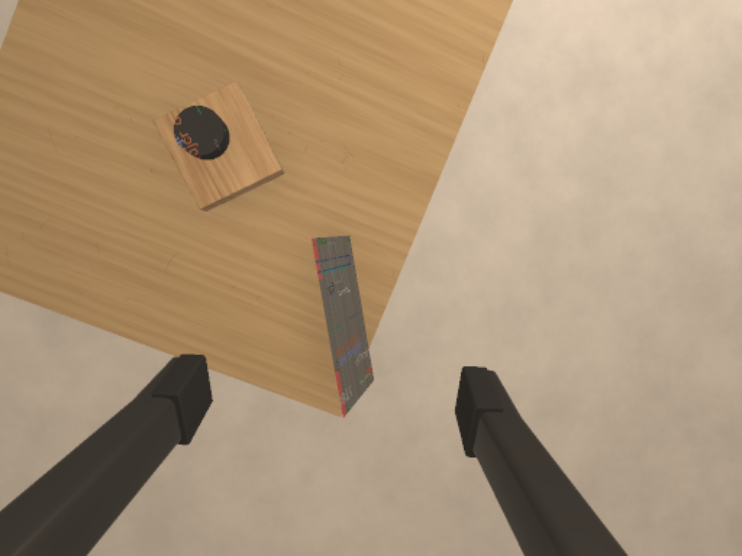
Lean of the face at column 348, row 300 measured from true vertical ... 22°
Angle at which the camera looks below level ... 84°
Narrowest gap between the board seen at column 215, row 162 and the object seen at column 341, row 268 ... 6.1 cm
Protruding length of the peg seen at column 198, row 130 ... 1.5 cm
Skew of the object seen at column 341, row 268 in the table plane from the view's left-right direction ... 81°
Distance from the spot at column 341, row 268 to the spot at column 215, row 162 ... 12.6 cm
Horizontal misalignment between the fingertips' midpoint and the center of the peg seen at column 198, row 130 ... 16.4 cm
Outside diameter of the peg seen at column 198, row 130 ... 3.5 cm
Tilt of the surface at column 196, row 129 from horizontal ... 0°
